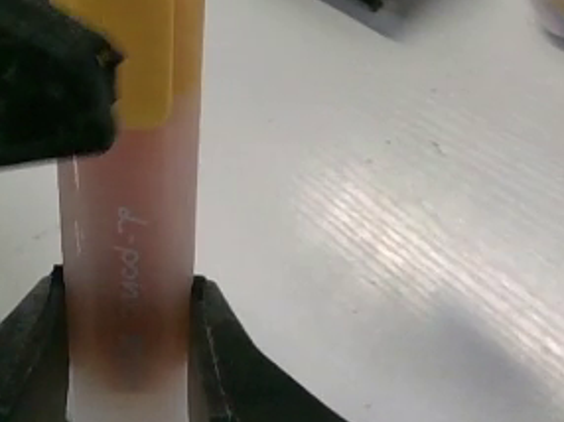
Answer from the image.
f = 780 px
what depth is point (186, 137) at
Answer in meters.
0.122
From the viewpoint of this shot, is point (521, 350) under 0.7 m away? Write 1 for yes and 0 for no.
1
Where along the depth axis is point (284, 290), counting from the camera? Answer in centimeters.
40.7
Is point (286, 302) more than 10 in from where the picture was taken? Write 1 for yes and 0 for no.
1
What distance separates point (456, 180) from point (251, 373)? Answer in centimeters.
31.0
